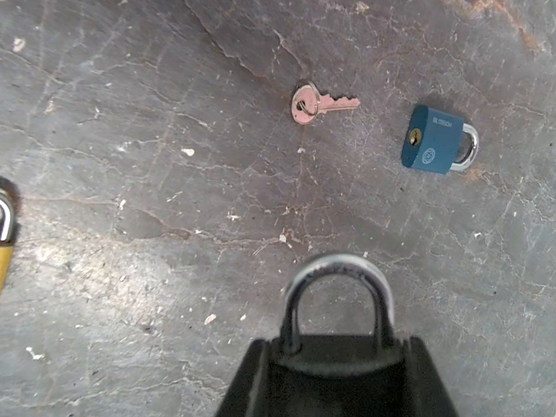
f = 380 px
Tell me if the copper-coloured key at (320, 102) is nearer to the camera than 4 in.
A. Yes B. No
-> B
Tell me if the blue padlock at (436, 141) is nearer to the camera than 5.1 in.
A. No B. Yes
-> A
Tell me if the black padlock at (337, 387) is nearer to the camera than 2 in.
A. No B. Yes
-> A
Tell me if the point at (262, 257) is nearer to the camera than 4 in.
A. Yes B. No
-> B
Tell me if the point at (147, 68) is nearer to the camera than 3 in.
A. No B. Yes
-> A
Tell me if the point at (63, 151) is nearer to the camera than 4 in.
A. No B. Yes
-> A
